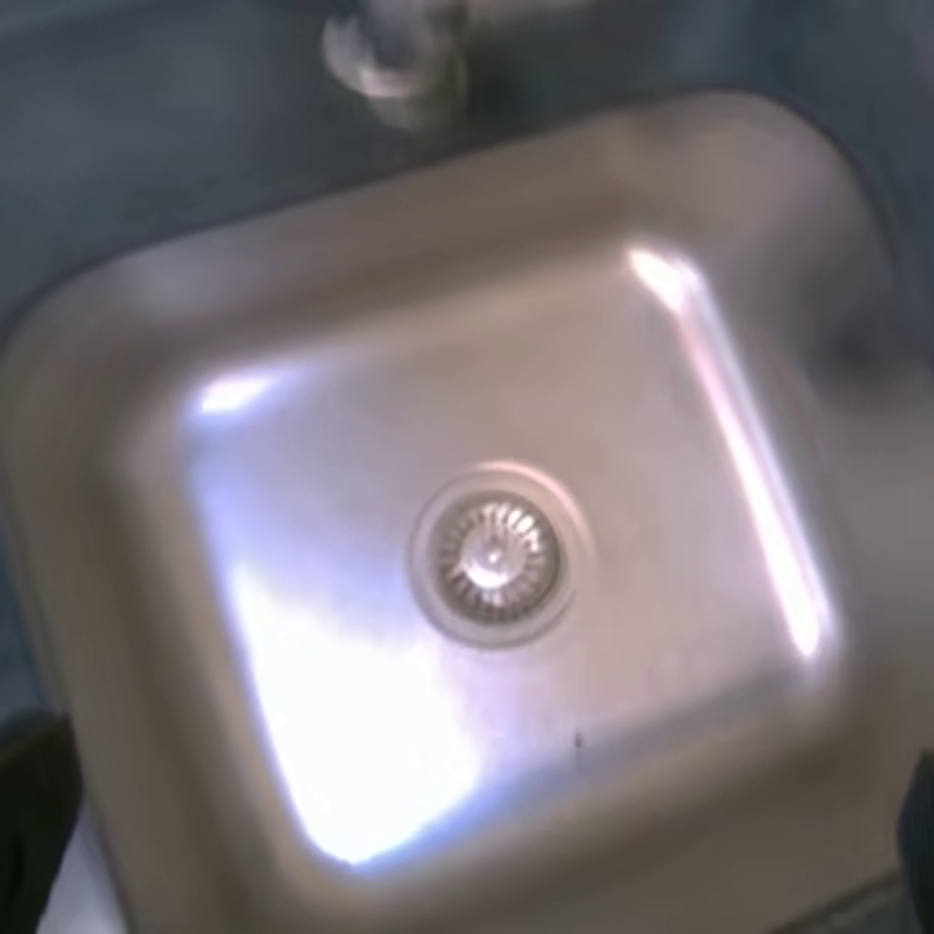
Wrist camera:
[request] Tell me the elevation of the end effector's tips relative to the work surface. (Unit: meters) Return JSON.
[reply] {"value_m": 0.269}
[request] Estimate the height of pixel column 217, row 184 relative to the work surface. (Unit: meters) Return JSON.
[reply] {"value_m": 0.000}
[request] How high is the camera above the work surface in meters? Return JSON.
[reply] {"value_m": 0.370}
